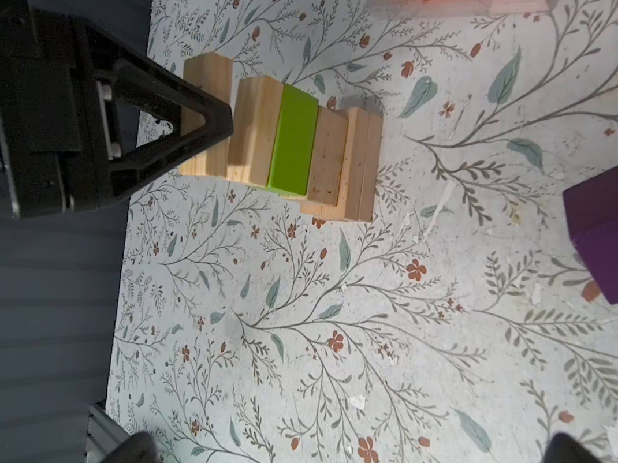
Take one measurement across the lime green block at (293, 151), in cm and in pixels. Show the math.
Real size ≈ 6.0 cm
Edges: (286, 193), (303, 92)
Size in pixels = √((303 - 286)² + (193 - 92)²) = 102 px
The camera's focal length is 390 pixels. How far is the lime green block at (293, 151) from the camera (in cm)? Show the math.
Depth = focal length × real size / size in pixels = 390 × 6.0 / 102 = 22.9 cm
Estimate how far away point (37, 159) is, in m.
0.127
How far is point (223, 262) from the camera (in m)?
0.424
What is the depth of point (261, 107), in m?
0.225
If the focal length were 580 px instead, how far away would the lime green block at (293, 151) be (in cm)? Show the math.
Depth = focal length × real size / size in pixels = 580 × 6.0 / 102 = 34.1 cm
